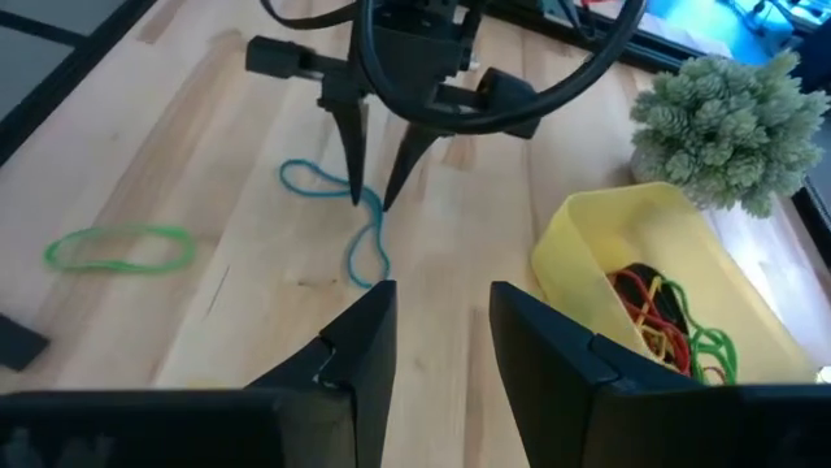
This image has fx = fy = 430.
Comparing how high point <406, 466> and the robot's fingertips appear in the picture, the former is lower.
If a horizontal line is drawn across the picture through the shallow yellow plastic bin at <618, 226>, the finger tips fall below it.
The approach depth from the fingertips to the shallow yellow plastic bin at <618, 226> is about 25 cm.
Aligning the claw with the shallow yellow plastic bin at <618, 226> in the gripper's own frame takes 17 cm right and 7 cm down.
